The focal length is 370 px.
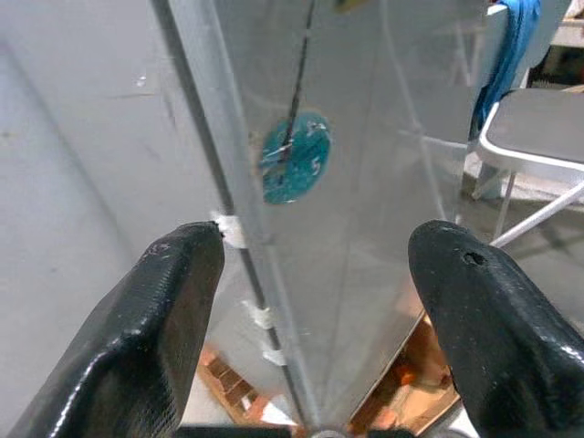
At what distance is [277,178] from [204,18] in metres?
0.112

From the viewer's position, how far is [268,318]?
0.357 meters

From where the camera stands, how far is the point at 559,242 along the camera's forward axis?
114.2 cm

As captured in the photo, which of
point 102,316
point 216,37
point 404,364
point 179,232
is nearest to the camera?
point 102,316

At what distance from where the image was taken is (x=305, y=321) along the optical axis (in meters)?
0.388

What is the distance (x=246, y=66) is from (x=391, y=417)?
79.9 centimetres

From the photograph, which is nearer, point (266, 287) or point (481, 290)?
point (481, 290)

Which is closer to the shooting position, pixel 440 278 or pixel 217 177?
pixel 440 278

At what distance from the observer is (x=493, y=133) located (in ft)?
2.835

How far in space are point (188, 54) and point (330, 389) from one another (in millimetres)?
466

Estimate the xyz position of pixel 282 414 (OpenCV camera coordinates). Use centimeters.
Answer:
(-1.7, 29.6, 55.5)

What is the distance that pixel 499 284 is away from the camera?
0.217ft

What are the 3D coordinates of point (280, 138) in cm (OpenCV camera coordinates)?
(-0.9, -5.4, 25.4)

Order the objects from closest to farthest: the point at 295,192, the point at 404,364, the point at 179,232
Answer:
the point at 179,232 < the point at 295,192 < the point at 404,364

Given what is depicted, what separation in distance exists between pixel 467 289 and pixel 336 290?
1.141 ft

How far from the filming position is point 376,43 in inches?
11.68

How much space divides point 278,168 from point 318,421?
416 mm

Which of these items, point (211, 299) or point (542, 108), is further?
point (542, 108)

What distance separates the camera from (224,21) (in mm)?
198

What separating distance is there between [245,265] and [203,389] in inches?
23.88

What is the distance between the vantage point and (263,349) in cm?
41.8

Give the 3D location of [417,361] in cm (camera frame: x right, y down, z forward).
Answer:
(27.0, 31.5, 80.7)

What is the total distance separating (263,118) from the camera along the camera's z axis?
23.7 cm
